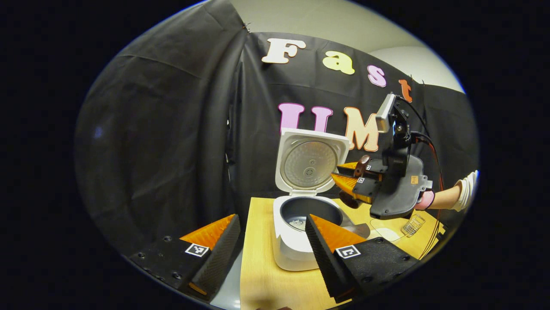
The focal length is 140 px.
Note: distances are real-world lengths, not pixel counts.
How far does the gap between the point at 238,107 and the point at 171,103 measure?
1.395 feet

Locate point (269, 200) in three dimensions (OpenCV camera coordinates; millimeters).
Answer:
(-31, 269, 703)

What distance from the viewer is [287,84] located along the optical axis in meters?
0.719

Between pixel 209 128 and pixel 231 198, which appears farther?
pixel 231 198

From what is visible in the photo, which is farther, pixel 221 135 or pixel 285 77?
pixel 285 77

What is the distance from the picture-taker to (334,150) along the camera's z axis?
1.366 ft

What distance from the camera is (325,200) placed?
449 millimetres

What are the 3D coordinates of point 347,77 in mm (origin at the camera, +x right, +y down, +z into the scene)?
(473, -584, 662)

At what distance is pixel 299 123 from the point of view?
78.2 cm

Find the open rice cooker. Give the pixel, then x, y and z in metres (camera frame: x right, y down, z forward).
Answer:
(296, 240), at (0.045, 0.198, 0.231)

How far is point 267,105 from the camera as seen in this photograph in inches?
29.79

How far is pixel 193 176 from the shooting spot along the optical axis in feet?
1.444

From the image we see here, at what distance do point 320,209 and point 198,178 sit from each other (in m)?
0.526

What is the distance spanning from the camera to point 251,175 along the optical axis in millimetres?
771

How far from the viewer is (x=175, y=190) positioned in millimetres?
347

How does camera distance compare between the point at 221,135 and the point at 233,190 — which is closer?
the point at 221,135

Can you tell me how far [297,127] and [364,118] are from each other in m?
0.448

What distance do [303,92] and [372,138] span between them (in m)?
0.564
